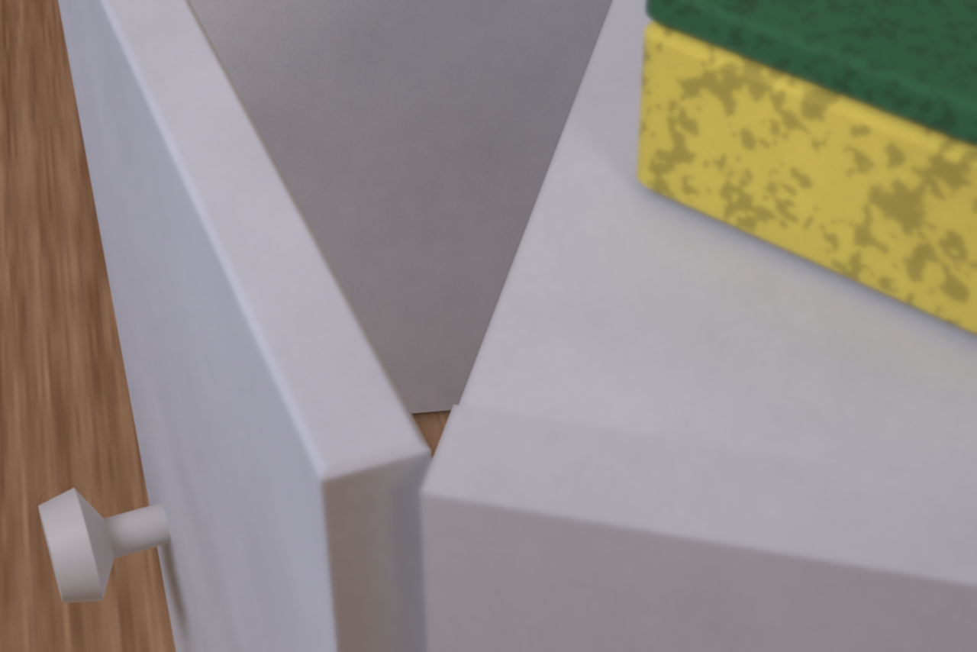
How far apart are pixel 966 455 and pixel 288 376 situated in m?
0.084

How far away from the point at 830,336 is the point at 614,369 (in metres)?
0.029

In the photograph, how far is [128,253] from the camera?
1.185 feet

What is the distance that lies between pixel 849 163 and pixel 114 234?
197mm

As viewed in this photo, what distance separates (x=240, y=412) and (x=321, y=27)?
343 millimetres

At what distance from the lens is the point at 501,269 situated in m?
0.661

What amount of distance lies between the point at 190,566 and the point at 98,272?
1.310ft

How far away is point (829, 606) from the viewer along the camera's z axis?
0.205 metres

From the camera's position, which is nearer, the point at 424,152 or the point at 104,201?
the point at 104,201

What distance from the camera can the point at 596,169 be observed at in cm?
26.1

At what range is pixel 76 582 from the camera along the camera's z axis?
41.6 cm

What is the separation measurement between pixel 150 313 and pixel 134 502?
33.3 centimetres

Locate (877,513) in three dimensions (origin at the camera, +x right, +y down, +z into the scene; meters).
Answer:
(0.045, 0.022, 0.206)

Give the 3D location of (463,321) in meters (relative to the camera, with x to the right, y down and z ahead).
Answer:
(-0.009, -0.002, 0.674)

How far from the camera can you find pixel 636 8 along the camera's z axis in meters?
0.298

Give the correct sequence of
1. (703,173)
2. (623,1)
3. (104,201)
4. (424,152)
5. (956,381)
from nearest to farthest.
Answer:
(956,381), (703,173), (623,1), (104,201), (424,152)

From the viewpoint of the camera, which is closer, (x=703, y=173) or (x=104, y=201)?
(x=703, y=173)

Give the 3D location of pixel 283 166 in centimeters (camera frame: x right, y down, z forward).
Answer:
(-7.1, -5.5, 62.1)

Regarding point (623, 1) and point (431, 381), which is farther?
point (431, 381)

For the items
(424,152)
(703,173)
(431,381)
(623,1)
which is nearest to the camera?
(703,173)

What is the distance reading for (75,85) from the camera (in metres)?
0.382

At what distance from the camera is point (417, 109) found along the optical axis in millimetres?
612

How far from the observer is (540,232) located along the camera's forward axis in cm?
24.9
